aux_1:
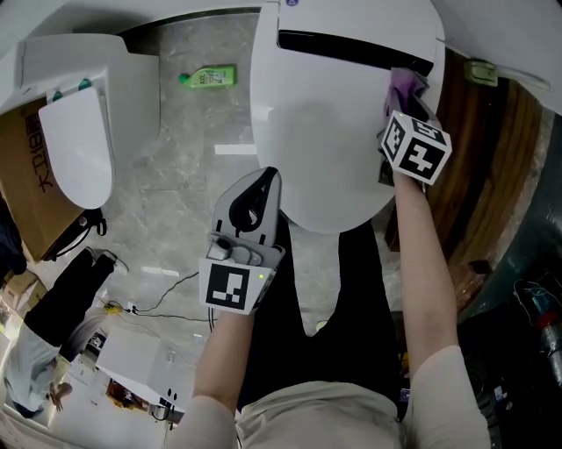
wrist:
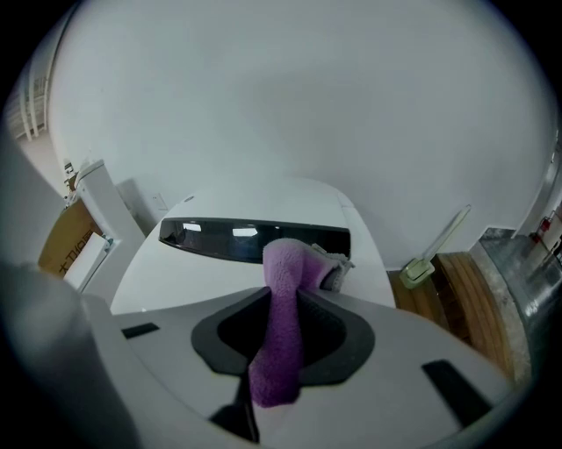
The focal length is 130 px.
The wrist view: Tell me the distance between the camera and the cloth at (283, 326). about 8.3 cm
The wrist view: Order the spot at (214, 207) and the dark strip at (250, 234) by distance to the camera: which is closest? the dark strip at (250, 234)
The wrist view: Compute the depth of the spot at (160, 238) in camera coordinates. about 17.8 cm
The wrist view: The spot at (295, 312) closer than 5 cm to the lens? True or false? false
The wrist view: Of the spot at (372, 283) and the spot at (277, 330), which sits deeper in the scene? the spot at (372, 283)
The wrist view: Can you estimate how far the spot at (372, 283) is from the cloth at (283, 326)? about 10.0 cm
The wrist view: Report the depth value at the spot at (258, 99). about 21.8 cm
